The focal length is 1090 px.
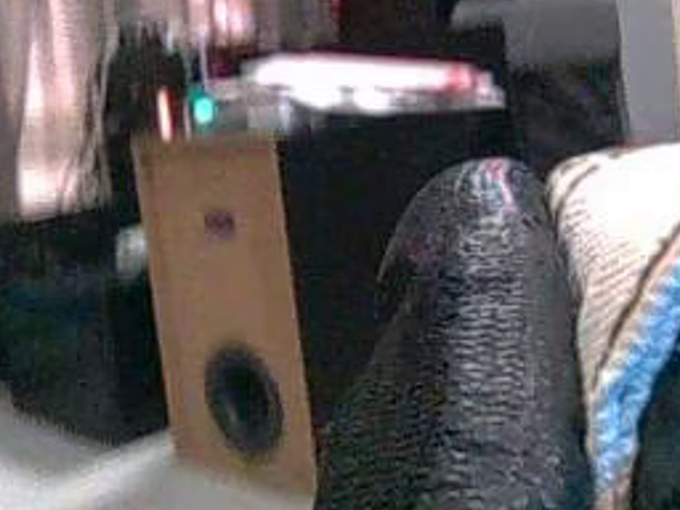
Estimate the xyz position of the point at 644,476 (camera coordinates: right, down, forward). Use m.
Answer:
(0.016, 0.012, 0.059)

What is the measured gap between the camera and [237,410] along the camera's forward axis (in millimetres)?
1060

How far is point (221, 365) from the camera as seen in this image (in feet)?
3.48

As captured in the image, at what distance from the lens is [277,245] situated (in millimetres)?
971

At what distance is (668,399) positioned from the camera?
6.1 cm

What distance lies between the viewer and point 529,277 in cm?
7.0

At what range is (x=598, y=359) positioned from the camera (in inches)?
2.48

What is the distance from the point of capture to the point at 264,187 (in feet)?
3.20

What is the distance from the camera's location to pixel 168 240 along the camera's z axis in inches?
42.95

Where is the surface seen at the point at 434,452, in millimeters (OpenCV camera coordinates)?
(5, 11, 60)

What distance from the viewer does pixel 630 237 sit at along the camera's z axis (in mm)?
68
